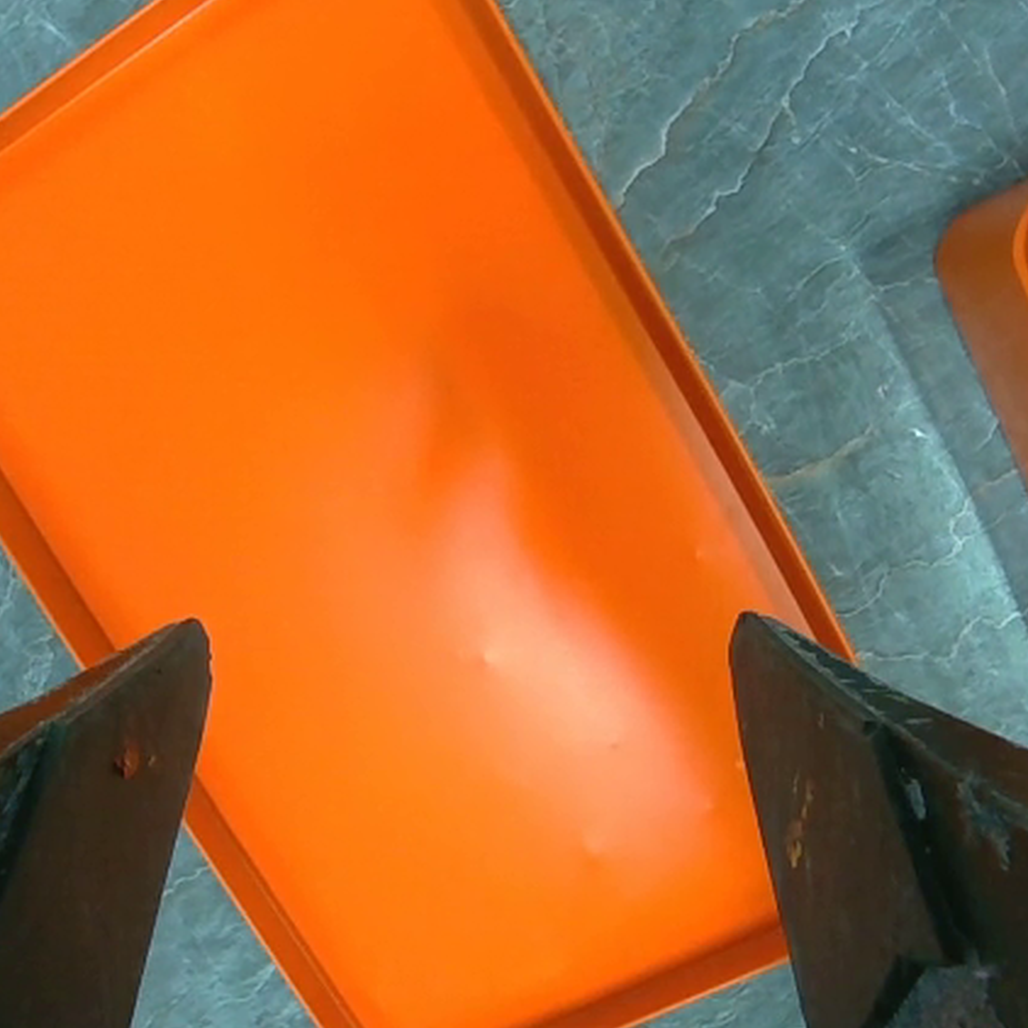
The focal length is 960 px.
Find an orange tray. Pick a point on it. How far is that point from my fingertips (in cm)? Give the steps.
Where the fingertips would meet: at (469, 640), depth: about 14.9 cm
Orange tray: at (278, 332), depth: about 27.6 cm
Ahead = object depth - fingertip depth = 27.6 - 14.9 = 12.7 cm
Right of the fingertips: about -5.6 cm
Down from the fingertips: about -7.3 cm
Straight-line distance = sqrt(ahead^2 + right^2 + down^2) = sqrt(12.7^2 + (-5.6)^2 + (-7.3)^2) = 15.7 cm
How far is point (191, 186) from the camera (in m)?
0.270
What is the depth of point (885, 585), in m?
0.270
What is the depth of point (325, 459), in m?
0.281
